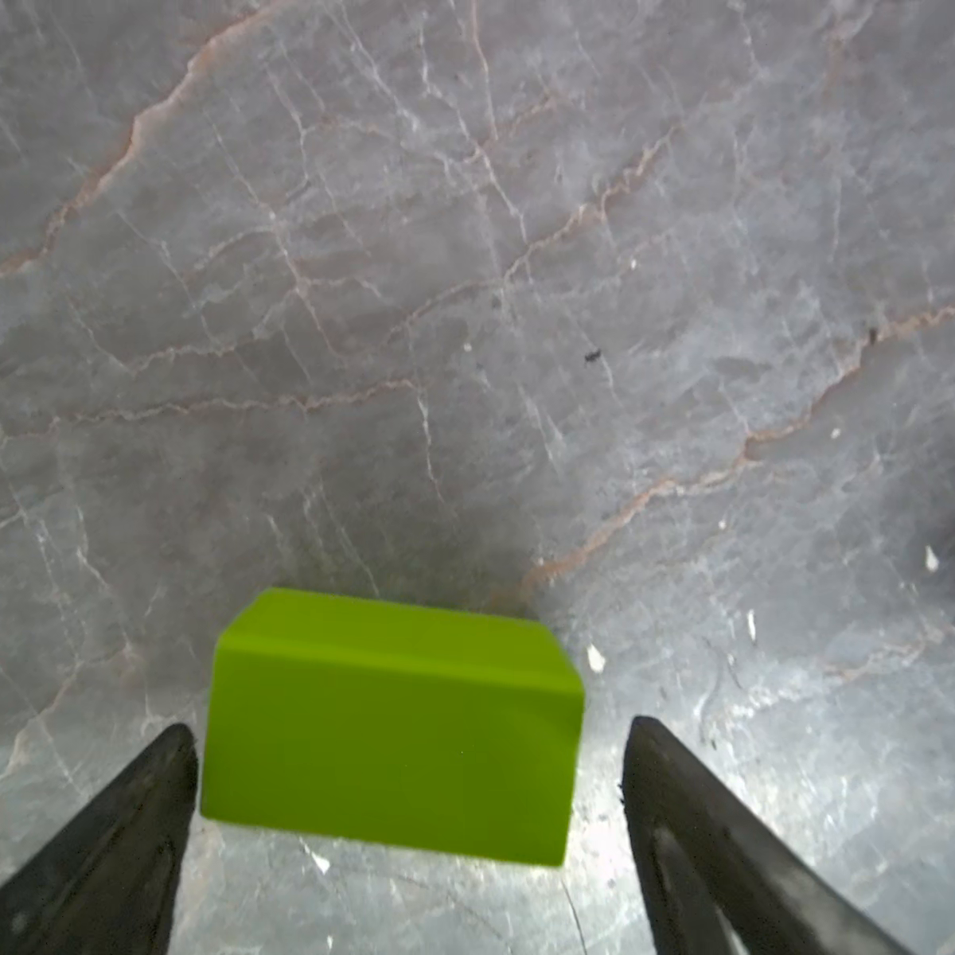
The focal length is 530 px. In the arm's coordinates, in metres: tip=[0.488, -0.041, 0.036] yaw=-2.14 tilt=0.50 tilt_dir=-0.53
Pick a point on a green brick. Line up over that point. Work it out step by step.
Green brick: pixel (393, 726)
Spot straight below the gripper: (410, 758)
Offset right in the image ≈ -0.002 m
Offset up in the image ≈ 0.012 m
Image right, in the arm's axes = (cos(yaw), sin(yaw)) = (cos(-2.14), sin(-2.14)) = (-0.539, -0.842)
Image up, in the arm's axes = (-sin(yaw), cos(yaw)) = (0.842, -0.539)
Move = offset right * image right + offset up * image up = -0.002 * (-0.539, -0.842) + 0.012 * (0.842, -0.539) = (0.011, -0.005) m
New position = tip + move = (0.488, -0.041) + (0.011, -0.005) = (0.499, -0.046) m
Distance to move = sqrt(0.011^2 + (-0.005)^2) = 0.012 m
Lined up before moving (within 0.02 m)? 0.012 < 0.02, so yes
